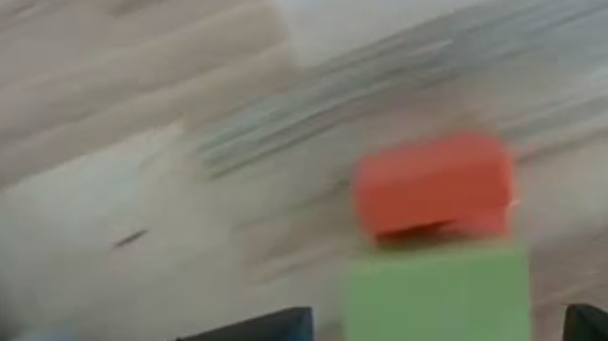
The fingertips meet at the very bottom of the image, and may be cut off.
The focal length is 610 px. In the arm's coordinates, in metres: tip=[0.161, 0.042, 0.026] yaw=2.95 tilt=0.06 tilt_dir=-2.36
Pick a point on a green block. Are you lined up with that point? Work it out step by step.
Green block: at (438, 323)
Spot straight below the gripper: (434, 314)
Offset right in the image ≈ 0.000 m
Offset up in the image ≈ -0.002 m
Image right, in the arm's axes = (cos(yaw), sin(yaw)) = (cos(2.95), sin(2.95)) = (-0.982, 0.190)
Image up, in the arm's axes = (-sin(yaw), cos(yaw)) = (-0.190, -0.982)
Move = offset right × image right + offset up × image up = 0.000 × (-0.982, 0.190) + (-0.002) × (-0.190, -0.982) = (0.000, 0.002) m
Goal = tip + move = (0.161, 0.042) + (0.000, 0.002) = (0.161, 0.044) m
Length of the move = √(0.000² + 0.002²) = 0.002 m
Lined up (within 0.02 m)? 0.002 < 0.02, so yes
